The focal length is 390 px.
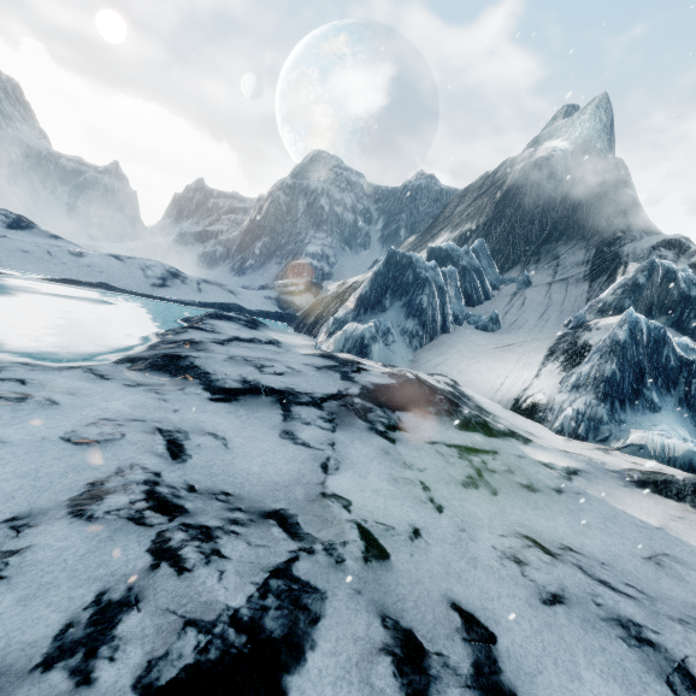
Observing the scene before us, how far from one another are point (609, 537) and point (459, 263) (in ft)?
90.5

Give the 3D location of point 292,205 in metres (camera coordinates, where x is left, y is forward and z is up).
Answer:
(10.08, 69.10, 25.90)

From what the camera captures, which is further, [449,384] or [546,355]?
[546,355]

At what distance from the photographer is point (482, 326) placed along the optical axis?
86.2 feet

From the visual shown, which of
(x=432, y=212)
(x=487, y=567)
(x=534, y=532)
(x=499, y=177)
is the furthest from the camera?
(x=432, y=212)

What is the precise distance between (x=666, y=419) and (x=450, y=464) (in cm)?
1193

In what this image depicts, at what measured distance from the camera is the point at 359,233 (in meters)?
69.6

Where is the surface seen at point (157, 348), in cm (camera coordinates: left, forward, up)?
(710, 1441, 0)

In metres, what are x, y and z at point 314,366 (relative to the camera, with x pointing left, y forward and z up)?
(1.17, 13.79, -0.65)

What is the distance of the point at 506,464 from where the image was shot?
9677 millimetres

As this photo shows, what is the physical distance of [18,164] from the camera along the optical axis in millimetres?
70053

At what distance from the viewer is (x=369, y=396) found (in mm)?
11122

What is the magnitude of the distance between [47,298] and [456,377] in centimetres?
2271

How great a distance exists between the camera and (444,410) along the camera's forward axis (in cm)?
1192

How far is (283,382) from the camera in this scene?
10979 millimetres

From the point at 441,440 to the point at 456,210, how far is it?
130ft

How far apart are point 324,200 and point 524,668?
2916 inches

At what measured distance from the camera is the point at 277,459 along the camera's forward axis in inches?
282

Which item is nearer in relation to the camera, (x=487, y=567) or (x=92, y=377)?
(x=487, y=567)

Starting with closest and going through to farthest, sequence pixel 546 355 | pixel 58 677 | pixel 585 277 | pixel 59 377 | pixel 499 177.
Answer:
pixel 58 677, pixel 59 377, pixel 546 355, pixel 585 277, pixel 499 177

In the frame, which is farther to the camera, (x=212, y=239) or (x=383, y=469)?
(x=212, y=239)

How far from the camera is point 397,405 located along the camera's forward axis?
11.4 meters

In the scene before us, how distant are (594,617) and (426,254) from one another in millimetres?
30335
